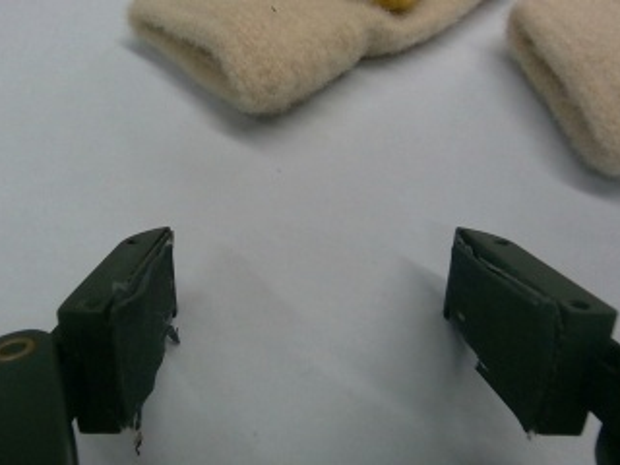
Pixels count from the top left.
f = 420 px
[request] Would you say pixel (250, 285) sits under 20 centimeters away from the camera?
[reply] Yes
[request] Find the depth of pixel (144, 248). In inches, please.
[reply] Roughly 3.1 inches from the viewpoint.
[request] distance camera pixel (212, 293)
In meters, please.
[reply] Maybe 0.107 meters.
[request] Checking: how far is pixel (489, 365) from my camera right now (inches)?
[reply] Close to 3.1 inches.
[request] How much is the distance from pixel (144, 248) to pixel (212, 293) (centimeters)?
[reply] About 3.1 centimeters apart.
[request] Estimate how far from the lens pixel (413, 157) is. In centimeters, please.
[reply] That's 13.3 centimeters.
